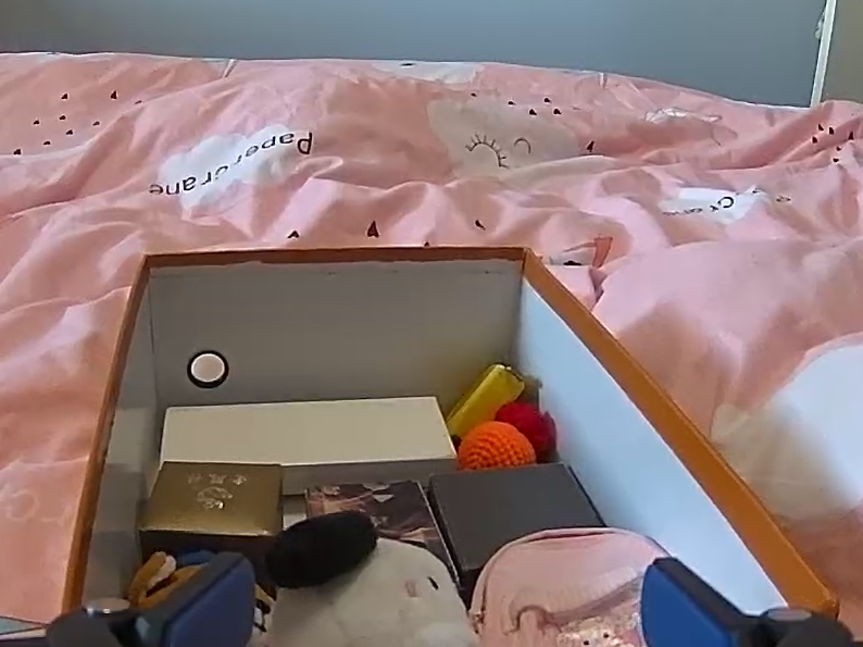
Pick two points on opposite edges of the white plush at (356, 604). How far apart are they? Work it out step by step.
Real size: about 6.3 cm
Edges: (271, 613), (459, 595)
Size in the image = sqrt((459 - 271)^2 + (613 - 595)^2) = 189 px
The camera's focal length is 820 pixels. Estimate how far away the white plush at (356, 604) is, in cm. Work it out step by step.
Depth = focal length * real size / size in the image = 820 * 6.3 / 189 = 27.3 cm
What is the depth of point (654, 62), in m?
1.991
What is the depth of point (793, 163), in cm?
105.4
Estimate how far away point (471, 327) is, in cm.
46.8
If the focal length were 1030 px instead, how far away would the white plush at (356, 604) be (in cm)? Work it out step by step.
Depth = focal length * real size / size in the image = 1030 * 6.3 / 189 = 34.3 cm
